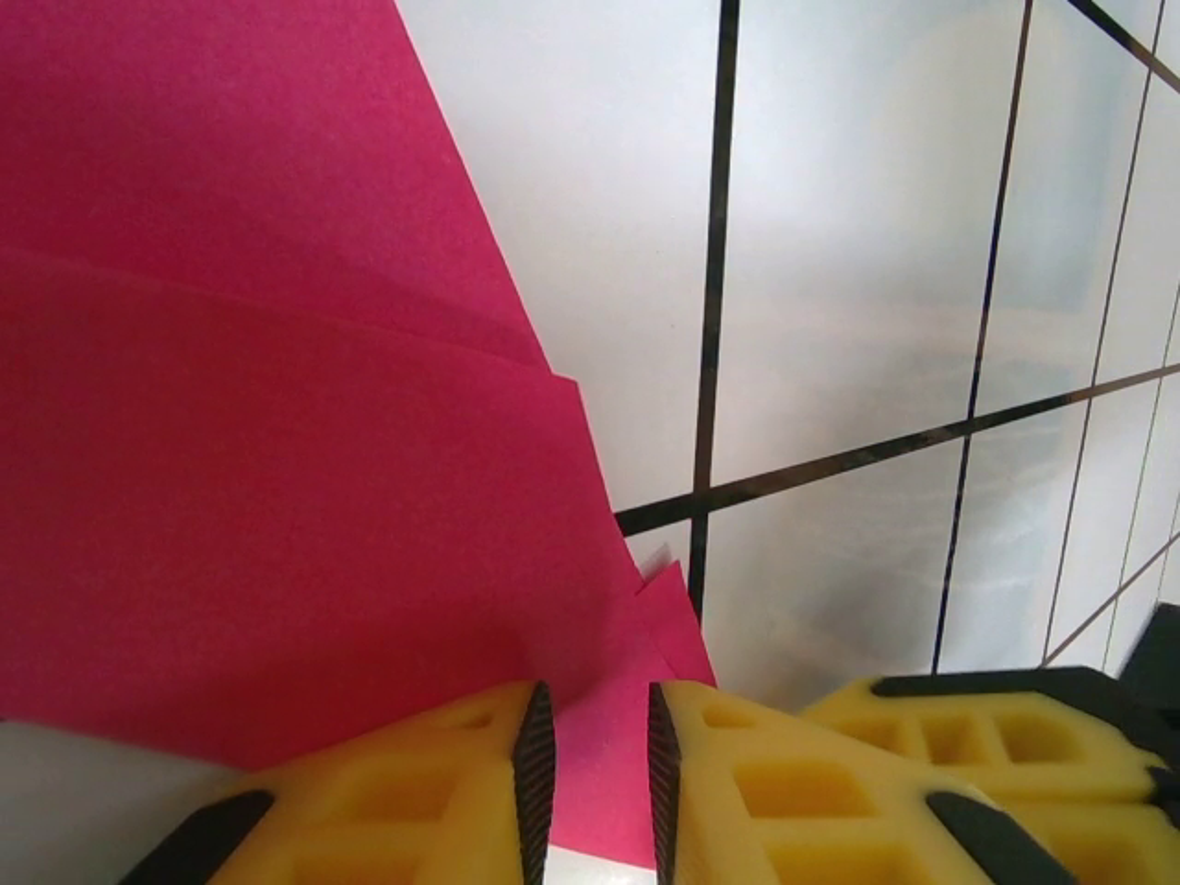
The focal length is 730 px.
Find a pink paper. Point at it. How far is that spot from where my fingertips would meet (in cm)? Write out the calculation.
Where the fingertips would meet: pixel (597, 712), depth ~ 9.4 cm
Pink paper: pixel (288, 533), depth ~ 6.7 cm
Forward = object depth - fingertip depth = 6.7 - 9.4 = -2.7 cm
Right of the fingertips ~ -2.9 cm
Down from the fingertips ~ -2.6 cm
Total distance = sqrt(forward**2 + right**2 + down**2) = sqrt((-2.7)**2 + (-2.9)**2 + (-2.6)**2) = 4.7 cm
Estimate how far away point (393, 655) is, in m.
0.08
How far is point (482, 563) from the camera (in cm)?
8.2
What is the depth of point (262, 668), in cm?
6.8
